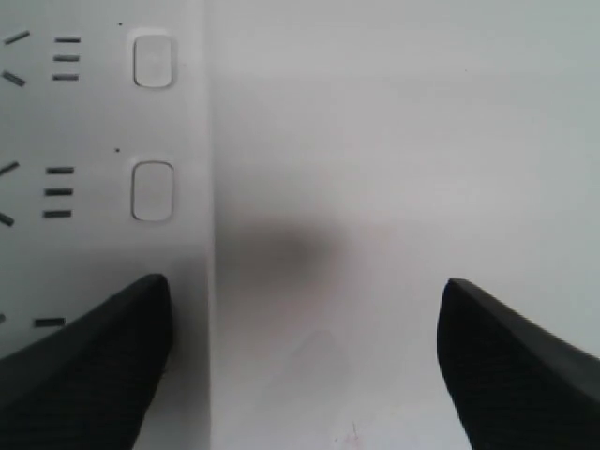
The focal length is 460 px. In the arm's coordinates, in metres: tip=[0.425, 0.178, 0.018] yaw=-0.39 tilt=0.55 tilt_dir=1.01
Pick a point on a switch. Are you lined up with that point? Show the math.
Switch: pixel (153, 182)
Going straight down, the gripper lands at: (291, 326)
Gap right in the picture ≈ -0.042 m
Gap up in the picture ≈ 0.040 m
Picture right, in the arm's axes = (cos(yaw), sin(yaw)) = (cos(-0.39), sin(-0.39)) = (0.925, -0.380)
Picture up, in the arm's axes = (-sin(yaw), cos(yaw)) = (0.380, 0.925)
Move = gap right × picture right + gap up × picture up = -0.042 × (0.925, -0.380) + 0.040 × (0.380, 0.925) = (-0.024, 0.053) m
Goal = tip + move = (0.425, 0.178) + (-0.024, 0.053) = (0.401, 0.231) m
Length of the move = √((-0.024)² + 0.053²) = 0.058 m
Lined up (within 0.02 m)? 0.058 ≥ 0.02, so no
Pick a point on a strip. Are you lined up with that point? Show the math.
Strip: pixel (15, 79)
Going straight down, the gripper lands at: (291, 326)
Gap right in the picture ≈ -0.081 m
Gap up in the picture ≈ 0.067 m
Picture right, in the arm's axes = (cos(yaw), sin(yaw)) = (cos(-0.39), sin(-0.39)) = (0.925, -0.380)
Picture up, in the arm's axes = (-sin(yaw), cos(yaw)) = (0.380, 0.925)
Move = gap right × picture right + gap up × picture up = -0.081 × (0.925, -0.380) + 0.067 × (0.380, 0.925) = (-0.049, 0.093) m
Goal = tip + move = (0.425, 0.178) + (-0.049, 0.093) = (0.376, 0.271) m
Length of the move = √((-0.049)² + 0.093²) = 0.105 m
Lined up (within 0.02 m)? 0.105 ≥ 0.02, so no
